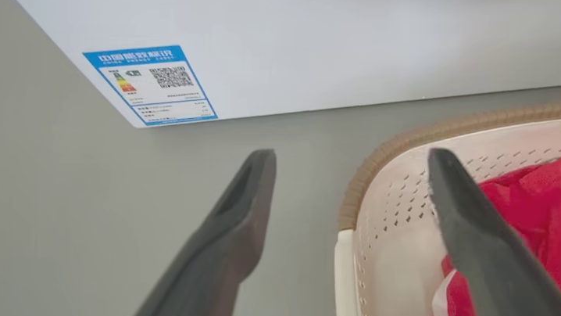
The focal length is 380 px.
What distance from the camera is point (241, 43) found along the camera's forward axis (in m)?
0.258

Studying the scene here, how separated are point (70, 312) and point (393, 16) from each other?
0.378m

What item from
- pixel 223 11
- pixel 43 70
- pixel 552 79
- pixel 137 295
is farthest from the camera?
pixel 43 70

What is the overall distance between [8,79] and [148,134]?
21.3cm

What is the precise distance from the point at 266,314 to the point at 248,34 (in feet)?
0.795

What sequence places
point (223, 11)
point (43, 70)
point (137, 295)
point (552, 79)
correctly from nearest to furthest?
1. point (223, 11)
2. point (552, 79)
3. point (137, 295)
4. point (43, 70)

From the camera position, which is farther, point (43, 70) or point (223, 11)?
point (43, 70)

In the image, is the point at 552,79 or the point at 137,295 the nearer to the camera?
the point at 552,79

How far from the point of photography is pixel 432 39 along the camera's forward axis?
0.825 feet

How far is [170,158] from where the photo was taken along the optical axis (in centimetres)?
43.8

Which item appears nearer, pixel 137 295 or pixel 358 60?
pixel 358 60

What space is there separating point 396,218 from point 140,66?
0.226m

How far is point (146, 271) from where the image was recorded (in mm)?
396

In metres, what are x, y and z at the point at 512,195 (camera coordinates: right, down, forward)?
(0.187, 0.033, 0.289)

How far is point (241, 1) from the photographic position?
0.222 meters

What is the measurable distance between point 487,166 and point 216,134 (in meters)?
0.280

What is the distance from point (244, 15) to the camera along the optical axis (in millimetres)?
232

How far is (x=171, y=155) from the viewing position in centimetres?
43.9

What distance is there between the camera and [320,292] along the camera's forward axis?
1.171ft

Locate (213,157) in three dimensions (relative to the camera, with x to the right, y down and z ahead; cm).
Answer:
(-6.9, -0.2, 42.7)

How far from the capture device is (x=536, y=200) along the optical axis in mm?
275

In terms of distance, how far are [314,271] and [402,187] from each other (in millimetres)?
131

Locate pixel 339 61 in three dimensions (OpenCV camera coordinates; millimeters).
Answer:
(43, -71, 276)
